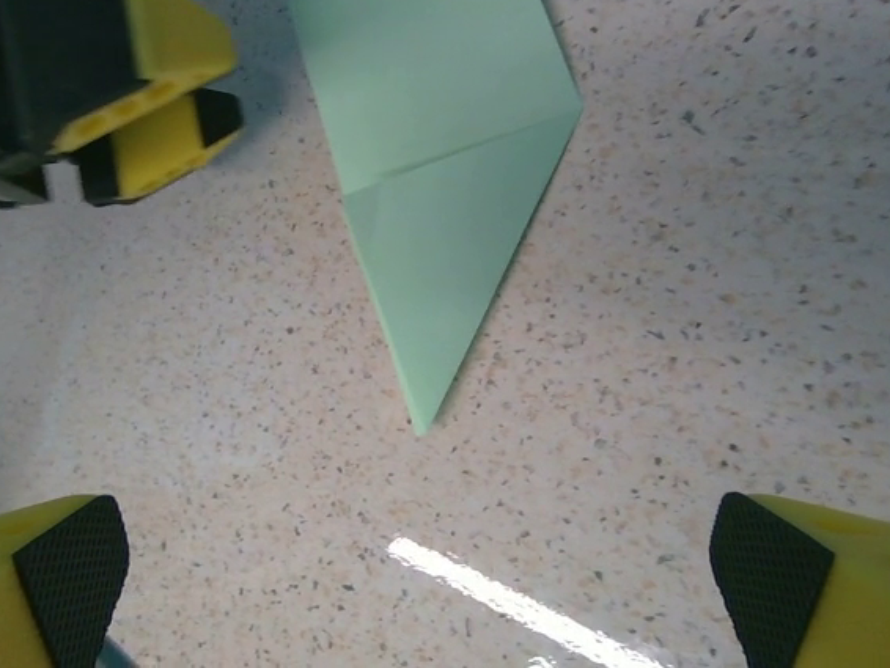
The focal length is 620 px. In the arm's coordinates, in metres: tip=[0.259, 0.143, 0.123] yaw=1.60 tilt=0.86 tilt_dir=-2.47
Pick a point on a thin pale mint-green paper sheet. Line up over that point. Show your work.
Thin pale mint-green paper sheet: pixel (450, 102)
Where the gripper would land: (636, 468)
Error right in the picture ≈ -0.060 m
Error up in the picture ≈ 0.137 m
Picture right, in the arm's axes = (cos(yaw), sin(yaw)) = (cos(1.60), sin(1.60)) = (-0.029, 1.000)
Picture up, in the arm's axes = (-sin(yaw), cos(yaw)) = (-1.000, -0.029)
Move = error right × picture right + error up × picture up = -0.060 × (-0.029, 1.000) + 0.137 × (-1.000, -0.029) = (-0.135, -0.064) m
Target = tip + move = (0.259, 0.143) + (-0.135, -0.064) = (0.124, 0.079) m
Length of the move = √((-0.135)² + (-0.064)²) = 0.149 m
Lined up before moving (within 0.02 m)? 0.149 ≥ 0.02, so no
